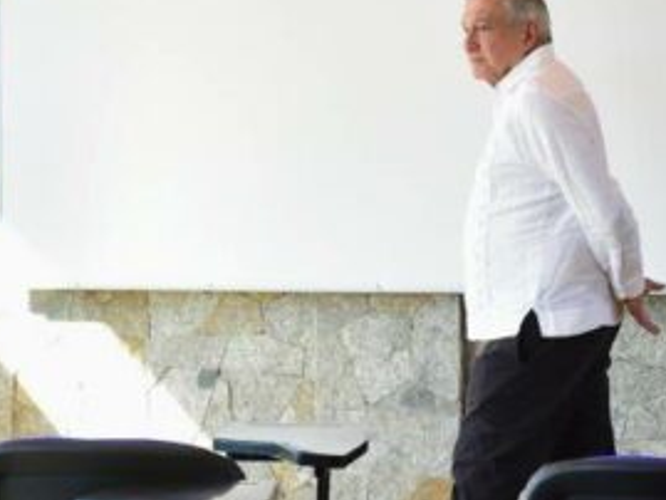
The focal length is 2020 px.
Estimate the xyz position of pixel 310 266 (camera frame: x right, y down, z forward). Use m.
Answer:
(-0.07, 0.05, 6.78)

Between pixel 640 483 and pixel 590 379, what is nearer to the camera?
pixel 640 483

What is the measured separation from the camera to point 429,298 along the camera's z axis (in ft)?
22.3

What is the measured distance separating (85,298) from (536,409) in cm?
268

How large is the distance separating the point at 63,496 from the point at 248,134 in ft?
10.9

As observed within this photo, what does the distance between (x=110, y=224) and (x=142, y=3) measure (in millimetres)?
754

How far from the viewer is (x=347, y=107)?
6.73m

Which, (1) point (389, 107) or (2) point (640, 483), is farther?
(1) point (389, 107)

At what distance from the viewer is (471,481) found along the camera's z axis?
4701 millimetres

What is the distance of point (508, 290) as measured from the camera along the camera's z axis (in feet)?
15.7

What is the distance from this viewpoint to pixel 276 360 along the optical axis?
22.7 ft

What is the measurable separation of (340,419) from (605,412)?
213cm

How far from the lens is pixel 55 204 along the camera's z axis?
6928mm

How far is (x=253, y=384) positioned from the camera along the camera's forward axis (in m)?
6.95

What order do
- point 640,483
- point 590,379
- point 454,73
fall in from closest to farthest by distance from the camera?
point 640,483 < point 590,379 < point 454,73

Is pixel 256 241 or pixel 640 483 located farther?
pixel 256 241

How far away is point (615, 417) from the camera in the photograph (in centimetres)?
674

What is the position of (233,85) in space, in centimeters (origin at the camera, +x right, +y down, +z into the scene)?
(-33, -55, 680)

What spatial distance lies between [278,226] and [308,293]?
0.26 metres

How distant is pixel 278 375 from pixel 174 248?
56cm

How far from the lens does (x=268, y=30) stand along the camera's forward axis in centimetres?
677

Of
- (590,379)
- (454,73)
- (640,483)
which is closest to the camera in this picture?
(640,483)

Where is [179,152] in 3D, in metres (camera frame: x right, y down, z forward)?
(-0.52, -0.33, 6.84)
